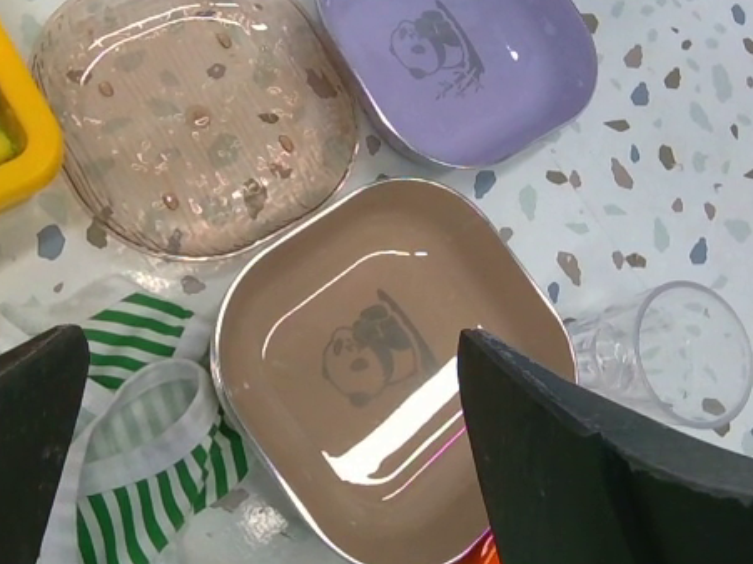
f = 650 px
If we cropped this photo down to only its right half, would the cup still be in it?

yes

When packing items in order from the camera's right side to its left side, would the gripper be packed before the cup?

no

